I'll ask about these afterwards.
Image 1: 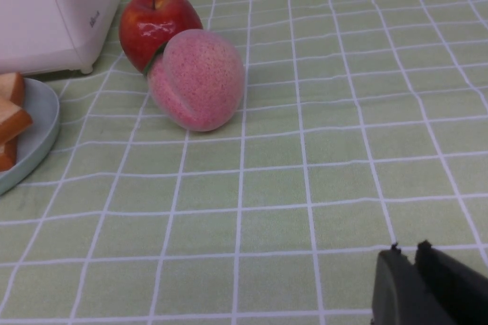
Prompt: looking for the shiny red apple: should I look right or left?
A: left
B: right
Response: A: left

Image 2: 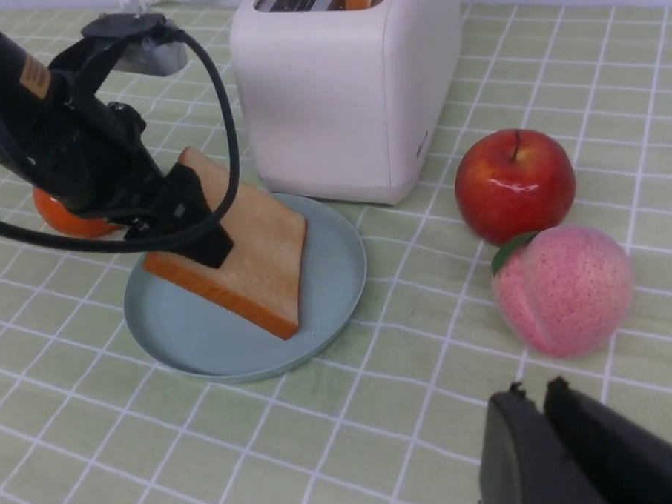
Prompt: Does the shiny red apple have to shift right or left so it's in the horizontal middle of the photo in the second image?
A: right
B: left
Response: B: left

